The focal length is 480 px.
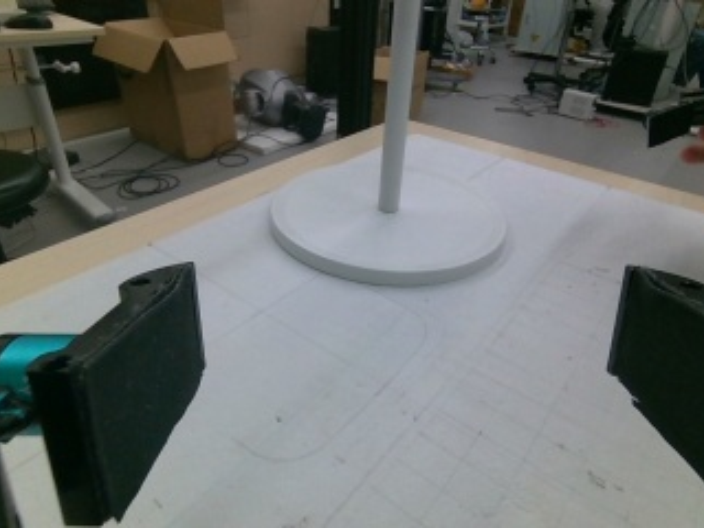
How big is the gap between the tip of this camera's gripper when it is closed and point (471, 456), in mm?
154

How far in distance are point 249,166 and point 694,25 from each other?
10.423ft

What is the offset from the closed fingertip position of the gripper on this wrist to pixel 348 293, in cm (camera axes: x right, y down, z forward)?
(-1.3, 1.4, 22.5)

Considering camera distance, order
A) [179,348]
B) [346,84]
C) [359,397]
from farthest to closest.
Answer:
[346,84]
[359,397]
[179,348]

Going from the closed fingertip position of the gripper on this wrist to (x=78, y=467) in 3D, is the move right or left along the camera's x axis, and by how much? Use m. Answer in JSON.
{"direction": "left", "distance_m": 0.047}

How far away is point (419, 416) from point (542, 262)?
19.5 cm

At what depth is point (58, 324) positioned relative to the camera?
298 mm

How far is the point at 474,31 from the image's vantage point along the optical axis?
4.344 meters

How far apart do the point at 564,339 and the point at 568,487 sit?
0.109 m

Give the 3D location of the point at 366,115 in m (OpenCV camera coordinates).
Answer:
(0.044, -0.454, 1.459)

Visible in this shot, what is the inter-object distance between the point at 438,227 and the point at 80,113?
242.9 centimetres

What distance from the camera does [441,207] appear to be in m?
0.433

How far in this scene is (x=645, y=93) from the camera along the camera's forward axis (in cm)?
307.4

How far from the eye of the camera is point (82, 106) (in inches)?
89.83

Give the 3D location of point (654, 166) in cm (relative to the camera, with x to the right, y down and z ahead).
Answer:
(150.9, -48.9, 234.4)

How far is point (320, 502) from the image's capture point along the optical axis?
0.209m

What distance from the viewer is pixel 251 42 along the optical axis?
2811mm

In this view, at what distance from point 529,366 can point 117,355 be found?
26.1 centimetres

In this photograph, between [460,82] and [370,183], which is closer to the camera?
[370,183]

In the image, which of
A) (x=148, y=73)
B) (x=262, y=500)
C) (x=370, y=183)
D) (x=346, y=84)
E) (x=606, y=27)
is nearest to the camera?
(x=262, y=500)

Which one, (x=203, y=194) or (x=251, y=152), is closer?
(x=203, y=194)

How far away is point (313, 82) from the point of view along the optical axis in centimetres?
311.4

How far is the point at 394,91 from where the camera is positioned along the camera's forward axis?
368 millimetres

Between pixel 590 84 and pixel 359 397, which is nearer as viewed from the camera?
pixel 359 397

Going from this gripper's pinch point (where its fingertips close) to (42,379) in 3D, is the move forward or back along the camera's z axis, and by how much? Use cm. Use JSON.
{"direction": "back", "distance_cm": 5.3}

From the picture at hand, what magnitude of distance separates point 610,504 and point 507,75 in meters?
4.301

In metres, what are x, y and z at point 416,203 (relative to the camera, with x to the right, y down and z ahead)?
(0.060, -0.056, 0.440)
